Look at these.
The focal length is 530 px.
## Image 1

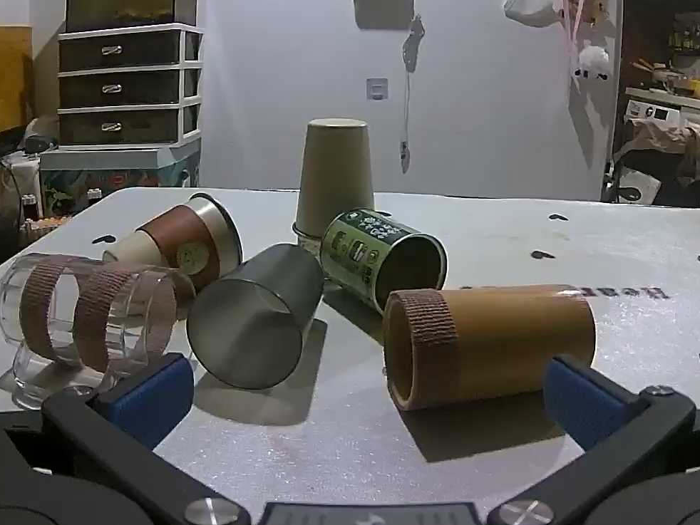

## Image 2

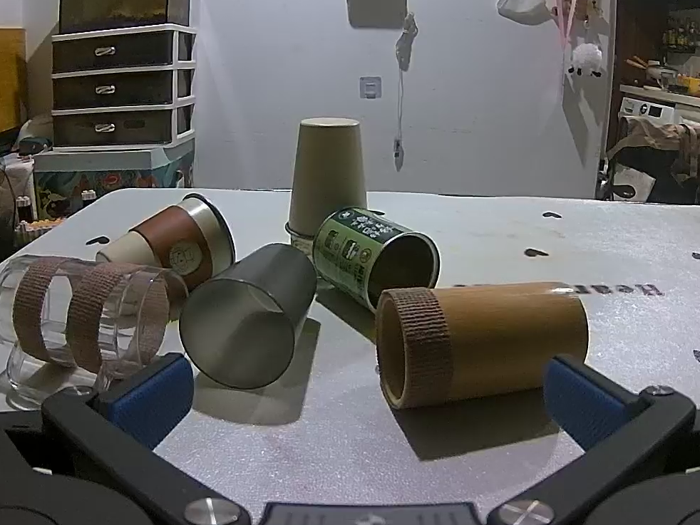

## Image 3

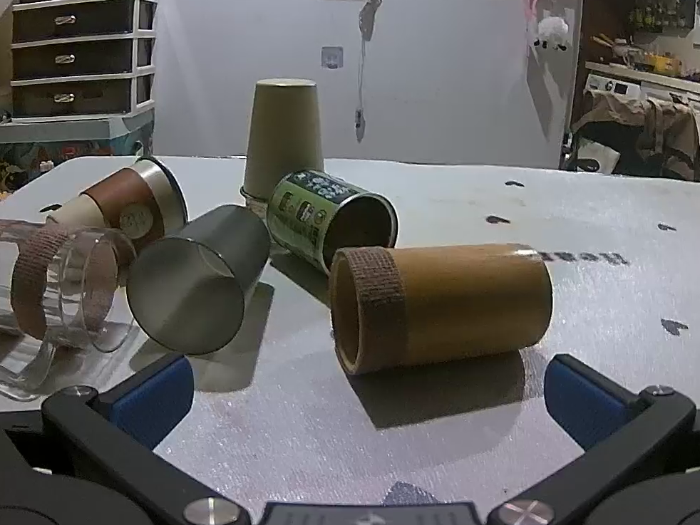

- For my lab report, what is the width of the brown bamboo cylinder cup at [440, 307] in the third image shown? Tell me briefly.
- Around 6.5 cm across.
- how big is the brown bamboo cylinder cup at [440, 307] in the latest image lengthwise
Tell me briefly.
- Looks like 13.2 cm.
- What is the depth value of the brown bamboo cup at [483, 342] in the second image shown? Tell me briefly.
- Around 28.6 cm.
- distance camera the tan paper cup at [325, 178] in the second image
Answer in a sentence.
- I'd estimate 46.7 cm.
